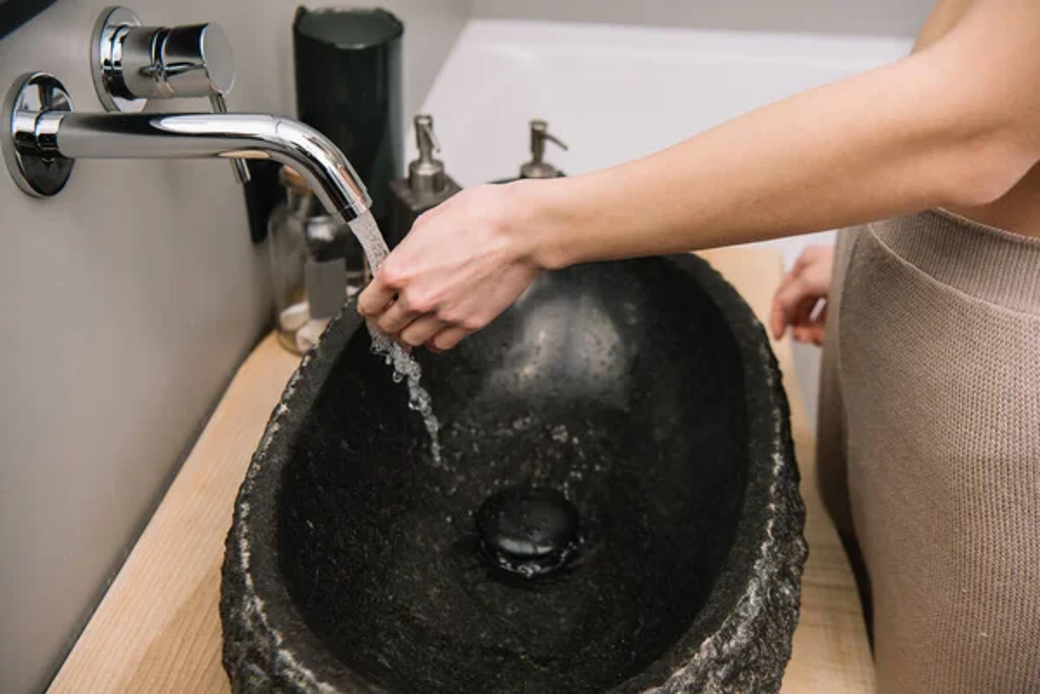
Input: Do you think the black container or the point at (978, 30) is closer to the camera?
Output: The point at (978, 30).
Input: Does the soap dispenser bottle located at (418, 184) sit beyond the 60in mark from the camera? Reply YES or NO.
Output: NO.
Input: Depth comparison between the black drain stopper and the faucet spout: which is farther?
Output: The black drain stopper.
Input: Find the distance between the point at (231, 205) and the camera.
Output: 42.8in.
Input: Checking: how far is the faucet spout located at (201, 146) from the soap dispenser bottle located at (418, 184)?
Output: 13.9in.
